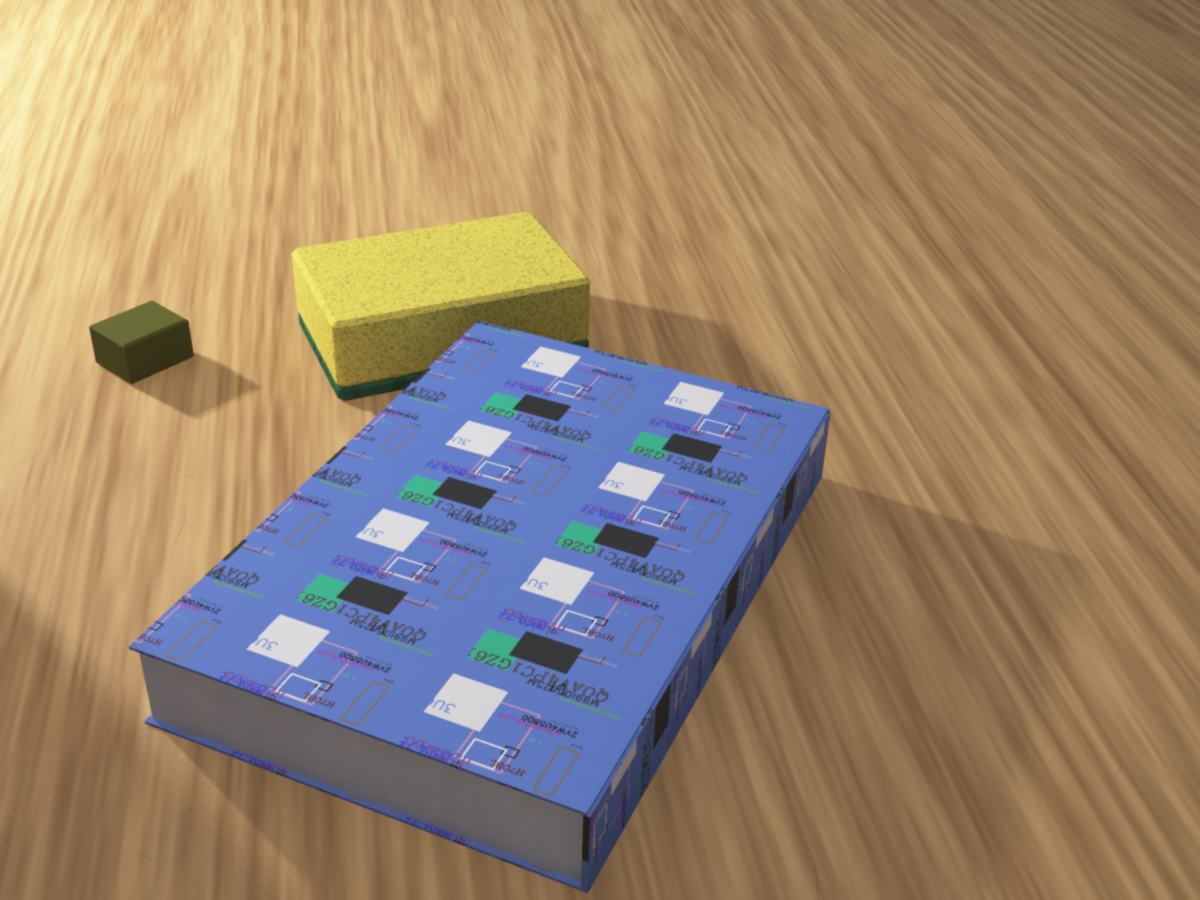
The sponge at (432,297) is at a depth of five hundred eighty-four millimetres.
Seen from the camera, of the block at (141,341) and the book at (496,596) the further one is the block.
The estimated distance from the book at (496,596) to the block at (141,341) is two hundred twenty-nine millimetres.
